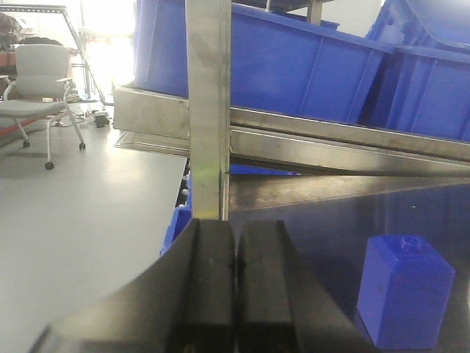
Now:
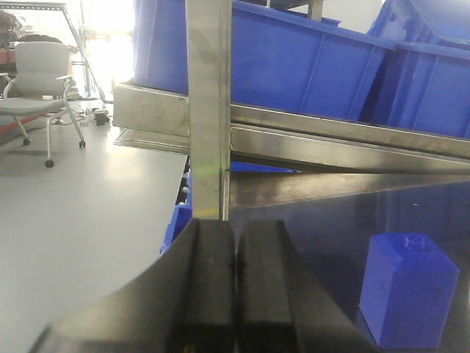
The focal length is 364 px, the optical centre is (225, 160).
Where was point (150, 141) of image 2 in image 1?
[150, 144]
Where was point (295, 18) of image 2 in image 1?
[294, 22]
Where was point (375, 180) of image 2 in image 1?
[374, 182]
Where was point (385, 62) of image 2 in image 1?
[384, 65]
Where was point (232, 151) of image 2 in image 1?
[232, 153]
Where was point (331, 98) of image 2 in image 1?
[330, 100]
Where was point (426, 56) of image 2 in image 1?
[423, 59]
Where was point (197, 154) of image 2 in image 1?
[197, 157]
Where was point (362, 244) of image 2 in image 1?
[360, 246]
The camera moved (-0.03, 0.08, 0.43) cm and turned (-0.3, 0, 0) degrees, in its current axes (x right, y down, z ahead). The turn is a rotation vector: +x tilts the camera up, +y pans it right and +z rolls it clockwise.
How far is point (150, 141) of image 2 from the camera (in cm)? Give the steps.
Same point in image 1: (150, 144)
Lens distortion: small
Without the rotation = (150, 144) rotated by (0.3, 0, 0) degrees = (150, 142)
Parallax in y = 142 − 141 = 1 px, too small to triangulate
Depth by eye ≈ 61.8 cm
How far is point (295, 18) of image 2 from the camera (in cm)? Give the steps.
Same point in image 1: (294, 22)
Lens distortion: small
Without the rotation = (294, 22) rotated by (0.3, 0, 0) degrees = (294, 20)
Parallax in y = 20 − 18 = 2 px, too small to triangulate
Depth by eye ≈ 60.2 cm
